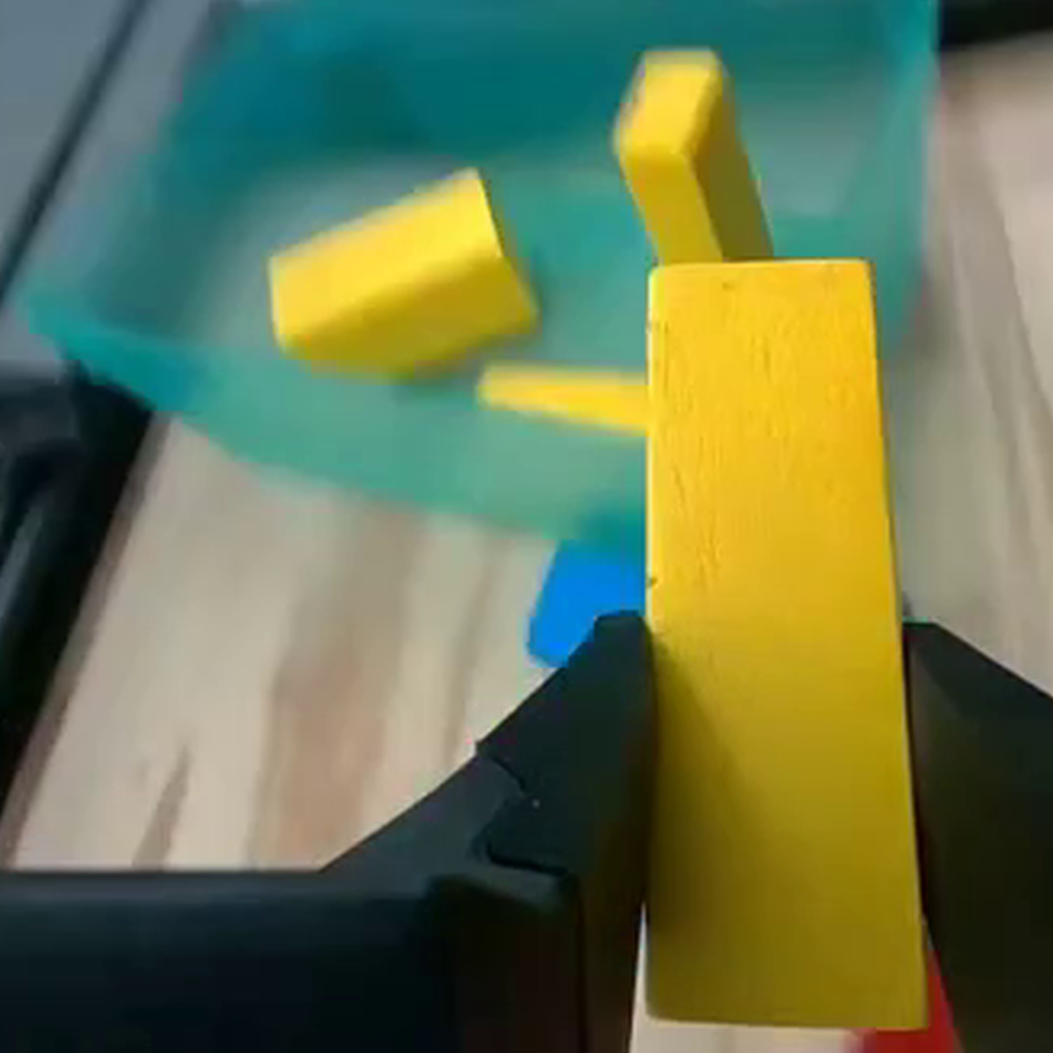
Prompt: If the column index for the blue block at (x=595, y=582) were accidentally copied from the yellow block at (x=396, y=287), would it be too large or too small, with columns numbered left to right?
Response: too small

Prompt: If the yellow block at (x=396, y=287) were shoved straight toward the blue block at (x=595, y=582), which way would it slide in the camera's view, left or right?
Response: right

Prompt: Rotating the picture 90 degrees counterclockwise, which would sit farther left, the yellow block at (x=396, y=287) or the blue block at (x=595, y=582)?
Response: the yellow block

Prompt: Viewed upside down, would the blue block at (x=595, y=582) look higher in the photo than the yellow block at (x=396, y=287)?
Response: yes

